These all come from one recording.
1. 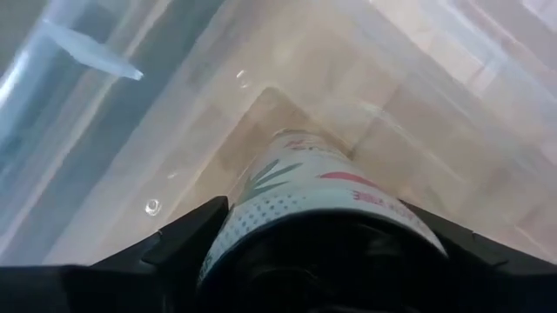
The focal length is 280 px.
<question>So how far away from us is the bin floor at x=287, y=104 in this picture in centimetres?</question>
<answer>Approximately 20.4 cm.</answer>
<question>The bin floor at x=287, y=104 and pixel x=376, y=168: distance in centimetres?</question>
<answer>Approximately 8.1 cm.</answer>
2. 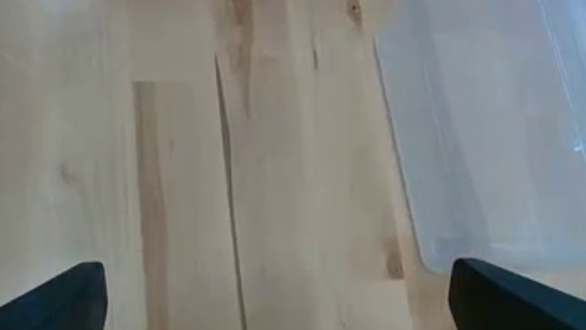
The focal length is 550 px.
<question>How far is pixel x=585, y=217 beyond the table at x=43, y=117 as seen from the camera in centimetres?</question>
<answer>Approximately 7.2 cm.</answer>
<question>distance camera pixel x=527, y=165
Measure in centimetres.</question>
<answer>Approximately 33.0 cm.</answer>
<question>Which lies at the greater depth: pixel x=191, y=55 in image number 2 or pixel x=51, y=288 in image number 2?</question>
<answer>Pixel x=191, y=55 in image number 2.</answer>
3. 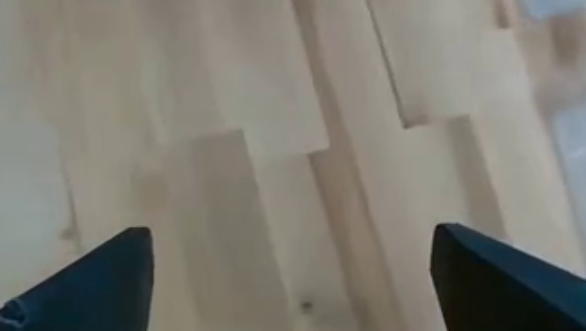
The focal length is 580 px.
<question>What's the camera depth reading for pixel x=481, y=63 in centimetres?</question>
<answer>Approximately 34.3 cm.</answer>
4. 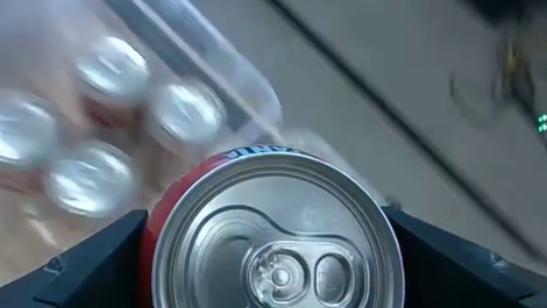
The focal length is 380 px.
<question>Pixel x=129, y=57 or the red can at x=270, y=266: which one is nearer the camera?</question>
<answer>The red can at x=270, y=266.</answer>
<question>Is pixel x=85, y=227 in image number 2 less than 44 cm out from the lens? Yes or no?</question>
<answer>Yes.</answer>
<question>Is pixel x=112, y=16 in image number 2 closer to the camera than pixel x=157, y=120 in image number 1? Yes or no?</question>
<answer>No.</answer>
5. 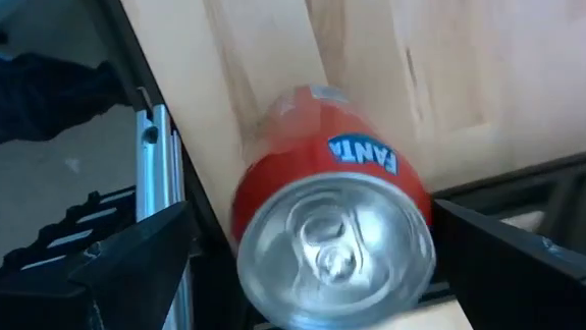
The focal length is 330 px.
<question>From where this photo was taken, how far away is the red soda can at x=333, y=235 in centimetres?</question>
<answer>Approximately 9.0 cm.</answer>
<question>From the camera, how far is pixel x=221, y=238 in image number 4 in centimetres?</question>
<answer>Approximately 8.5 cm.</answer>
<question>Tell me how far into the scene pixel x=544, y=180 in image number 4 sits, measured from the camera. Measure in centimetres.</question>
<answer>Approximately 177.9 cm.</answer>
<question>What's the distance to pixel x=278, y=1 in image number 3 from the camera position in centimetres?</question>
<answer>Approximately 31.0 cm.</answer>
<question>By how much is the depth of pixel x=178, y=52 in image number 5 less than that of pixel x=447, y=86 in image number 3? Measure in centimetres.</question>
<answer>14.4 cm.</answer>
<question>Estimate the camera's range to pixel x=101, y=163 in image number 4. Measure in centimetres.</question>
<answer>Approximately 25.8 cm.</answer>
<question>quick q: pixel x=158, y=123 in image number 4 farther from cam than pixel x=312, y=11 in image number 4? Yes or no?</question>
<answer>No.</answer>
